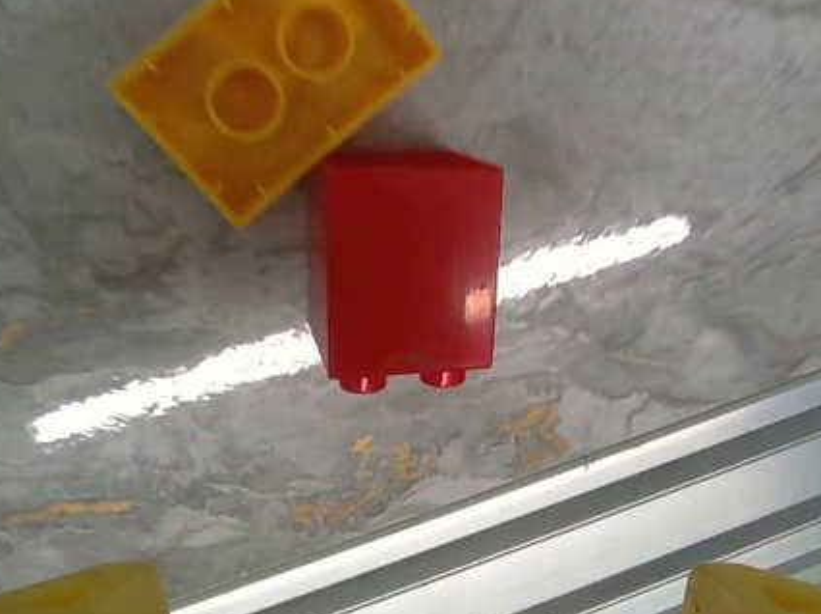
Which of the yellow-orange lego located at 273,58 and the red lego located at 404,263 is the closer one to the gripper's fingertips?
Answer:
red lego
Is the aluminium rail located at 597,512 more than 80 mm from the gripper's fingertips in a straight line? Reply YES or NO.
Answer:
YES
